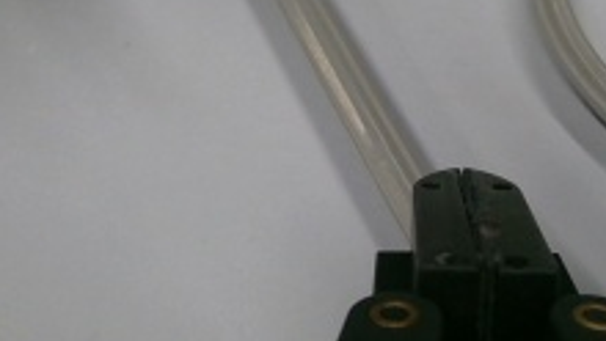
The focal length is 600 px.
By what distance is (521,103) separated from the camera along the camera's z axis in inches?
6.05

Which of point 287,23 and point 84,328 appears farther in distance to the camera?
point 287,23

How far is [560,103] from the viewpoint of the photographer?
0.497 ft

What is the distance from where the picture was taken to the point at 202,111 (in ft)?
0.553

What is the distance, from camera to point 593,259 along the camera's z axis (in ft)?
0.433

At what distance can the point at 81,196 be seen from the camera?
0.163m

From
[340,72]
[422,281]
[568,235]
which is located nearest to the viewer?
[422,281]

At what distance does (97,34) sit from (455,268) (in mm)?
148

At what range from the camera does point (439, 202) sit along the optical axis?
0.090 m

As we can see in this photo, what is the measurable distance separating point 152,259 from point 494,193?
0.091m

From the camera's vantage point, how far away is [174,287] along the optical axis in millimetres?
147

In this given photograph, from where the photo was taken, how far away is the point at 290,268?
14.4cm

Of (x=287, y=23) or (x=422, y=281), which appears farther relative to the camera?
(x=287, y=23)

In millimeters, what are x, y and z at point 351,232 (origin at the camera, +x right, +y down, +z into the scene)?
(12, 15, 146)

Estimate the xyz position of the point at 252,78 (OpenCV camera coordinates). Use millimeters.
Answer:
(-13, -26, 171)

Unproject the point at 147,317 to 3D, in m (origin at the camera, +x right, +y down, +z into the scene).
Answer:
(-0.035, 0.034, 0.145)

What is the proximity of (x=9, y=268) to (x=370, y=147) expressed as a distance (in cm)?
9.2

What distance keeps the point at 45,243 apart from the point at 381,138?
86mm

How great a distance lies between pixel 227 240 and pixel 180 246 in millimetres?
11

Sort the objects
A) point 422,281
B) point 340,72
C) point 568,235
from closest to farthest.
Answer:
1. point 422,281
2. point 568,235
3. point 340,72

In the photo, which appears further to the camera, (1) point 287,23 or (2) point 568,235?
(1) point 287,23

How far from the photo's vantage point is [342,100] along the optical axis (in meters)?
0.157
